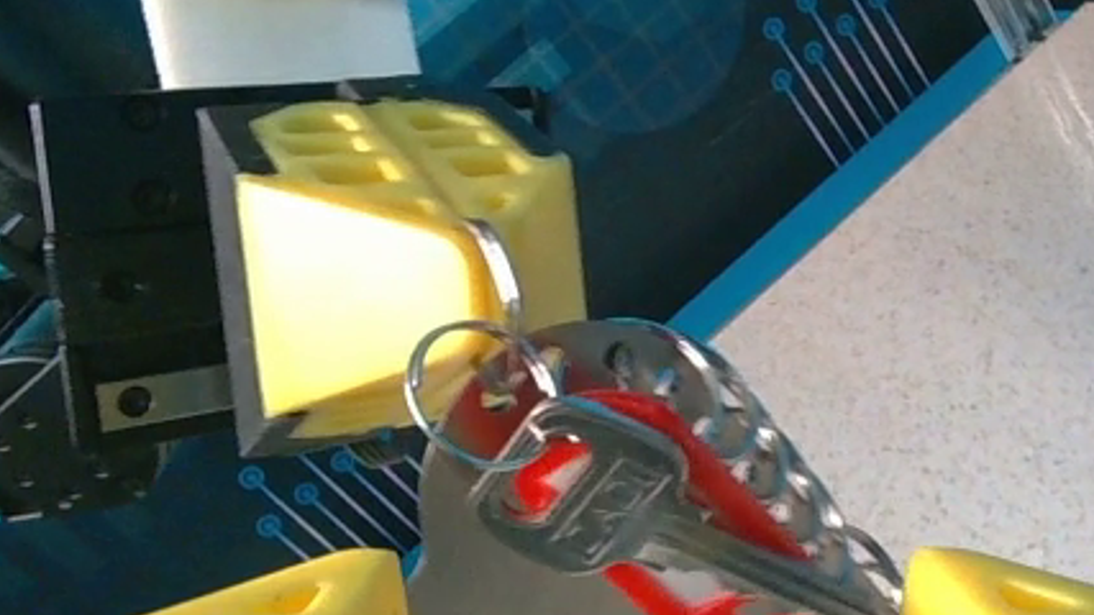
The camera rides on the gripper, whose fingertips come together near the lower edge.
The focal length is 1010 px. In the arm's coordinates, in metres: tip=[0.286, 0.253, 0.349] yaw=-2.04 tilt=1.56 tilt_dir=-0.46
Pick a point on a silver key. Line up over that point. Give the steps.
Silver key: at (628, 500)
Spot straight below the gripper: below the image
Offset right in the image ≈ -0.009 m
Offset up in the image ≈ 0.028 m
Image right, in the arm's axes = (cos(yaw), sin(yaw)) = (cos(-2.04), sin(-2.04)) = (-0.452, -0.892)
Image up, in the arm's axes = (-sin(yaw), cos(yaw)) = (0.892, -0.452)
Move = offset right * image right + offset up * image up = -0.009 * (-0.452, -0.892) + 0.028 * (0.892, -0.452) = (0.029, -0.005) m
Target = tip + move = (0.286, 0.253) + (0.029, -0.005) = (0.315, 0.248) m
Length of the move = sqrt(0.029^2 + (-0.005)^2) = 0.029 m
Already lined up (within 0.02 m)? 0.029 >= 0.02, so no
